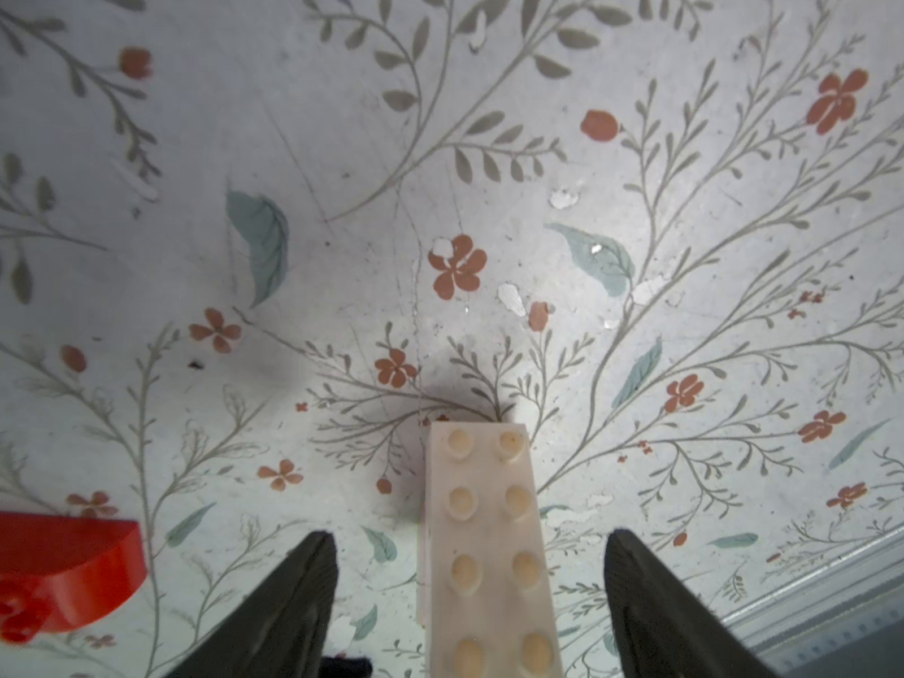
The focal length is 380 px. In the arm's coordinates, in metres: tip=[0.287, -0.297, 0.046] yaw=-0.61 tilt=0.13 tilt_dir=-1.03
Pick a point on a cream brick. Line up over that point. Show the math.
Cream brick: pixel (485, 546)
Where the gripper would land: (481, 552)
Gap right in the image ≈ 0.001 m
Gap up in the image ≈ -0.003 m
Image right, in the arm's axes = (cos(yaw), sin(yaw)) = (cos(-0.61), sin(-0.61)) = (0.820, -0.573)
Image up, in the arm's axes = (-sin(yaw), cos(yaw)) = (0.573, 0.820)
Move = gap right × image right + gap up × image up = 0.001 × (0.820, -0.573) + (-0.003) × (0.573, 0.820) = (-0.001, -0.003) m
New position = tip + move = (0.287, -0.297) + (-0.001, -0.003) = (0.286, -0.300) m
Length of the move = √((-0.001)² + (-0.003)²) = 0.003 m
Lined up already (within 0.02 m)? 0.003 < 0.02, so yes
